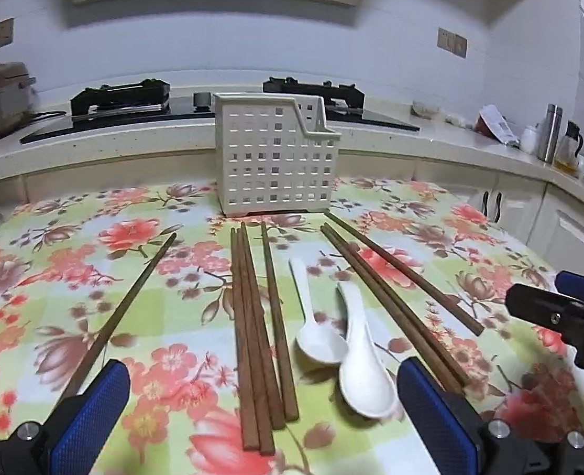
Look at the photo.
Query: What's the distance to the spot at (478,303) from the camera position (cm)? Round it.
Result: Maybe 29 centimeters.
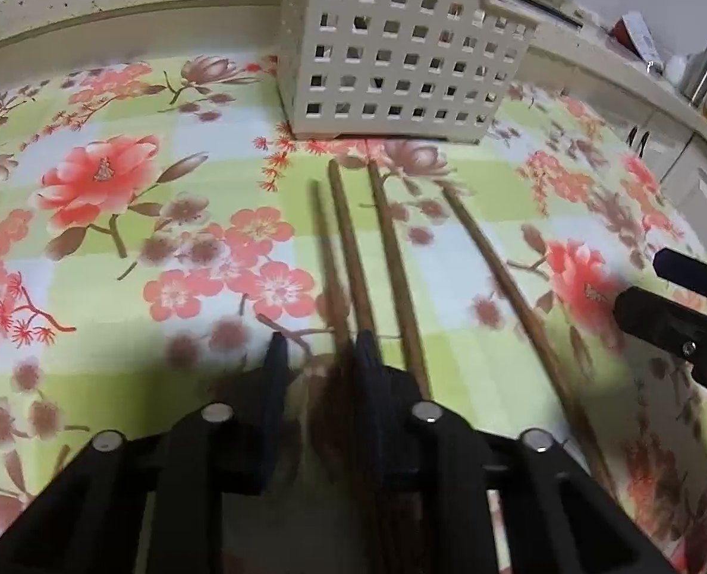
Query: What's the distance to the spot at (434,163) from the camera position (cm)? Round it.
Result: Maybe 22 centimeters.
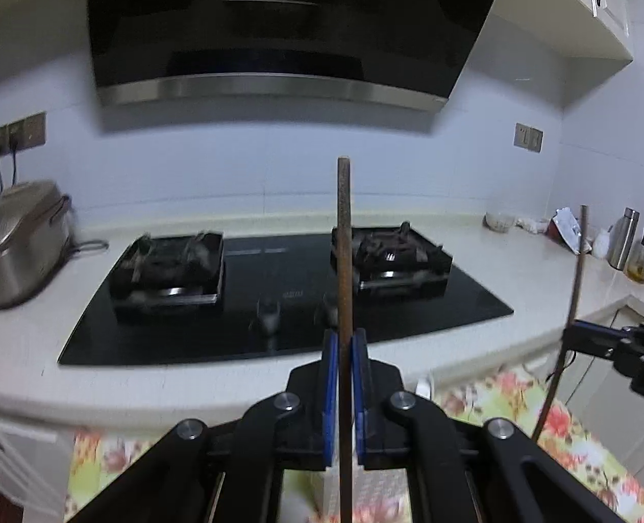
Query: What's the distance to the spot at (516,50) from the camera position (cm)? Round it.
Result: Maybe 80 centimeters.
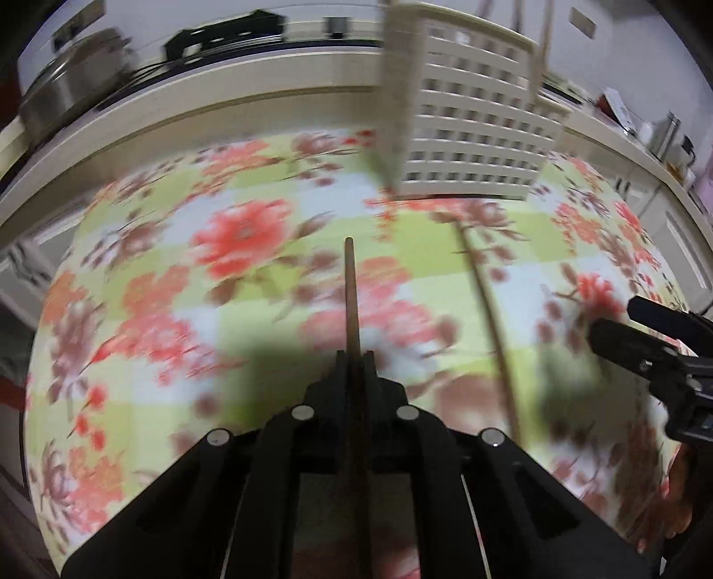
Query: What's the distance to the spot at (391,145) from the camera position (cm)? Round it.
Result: Maybe 18 centimeters.
